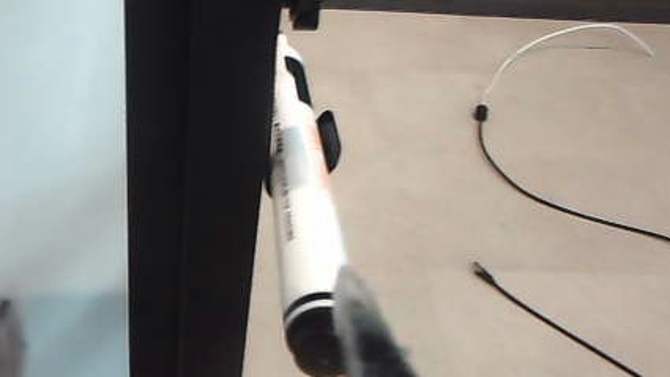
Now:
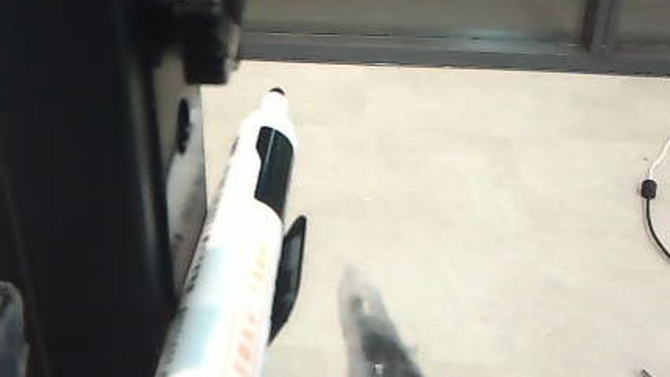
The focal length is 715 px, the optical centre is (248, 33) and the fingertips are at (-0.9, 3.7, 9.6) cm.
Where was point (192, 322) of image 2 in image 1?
[294, 165]
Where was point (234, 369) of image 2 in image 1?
[323, 187]
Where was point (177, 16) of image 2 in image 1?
out of view
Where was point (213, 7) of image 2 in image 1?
out of view
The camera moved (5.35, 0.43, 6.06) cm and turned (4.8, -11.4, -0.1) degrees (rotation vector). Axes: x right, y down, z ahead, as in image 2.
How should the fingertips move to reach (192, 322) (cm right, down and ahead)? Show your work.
Same point in image 1: (294, 165)
Lens distortion: small
Without the rotation = (294, 165) rotated by (-4.8, 11.4, 0.1) degrees = (443, 234)
Parallax in x = 443 - 192 = 251 px
Pixels from centre = 443 - 248 = 195 px
Depth = (focal length × move right - pixels from centre × move ahead) / parallax = (715 × 5.35 - 195 × 6.06) / 251 = (3825.25 - 1181.7) / 251 = 2643.55 / 251 = 10.5 cm
Right of the camera = (x - centre x) × depth / focal length = (192 - 248) × 10.5 / 715 = -0.8 cm
Down from the camera = (y - centre y) × depth / focal length = (322 - 33) × 10.5 / 715 = 4.2 cm
From the fingertips = (right, down, depth) - fingertips = (-0.8, 4.2, 10.5) - (-0.9, 3.7, 9.6) = (0.1, 0.5, 0.9) cm
Between the fingers? maybe
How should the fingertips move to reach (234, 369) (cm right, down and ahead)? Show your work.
Same point in image 1: (323, 187)
Lens distortion: small
Without the rotation = (323, 187) rotated by (-4.8, 11.4, 0.1) degrees = (475, 260)
Parallax in x = 475 - 234 = 241 px
Pixels from centre = 475 - 248 = 227 px
Depth = (focal length × move right - pixels from centre × move ahead) / parallax = (715 × 5.35 - 227 × 6.06) / 241 = (3825.25 - 1375.62) / 241 = 2449.63 / 241 = 10.2 cm
Right of the camera = (x - centre x) × depth / focal length = (234 - 248) × 10.2 / 715 = -0.2 cm
Down from the camera = (y - centre y) × depth / focal length = (369 - 33) × 10.2 / 715 = 4.8 cm
From the fingertips = (right, down, depth) - fingertips = (-0.2, 4.8, 10.2) - (-0.9, 3.7, 9.6) = (0.7, 1.1, 0.6) cm
Between the fingers? maybe
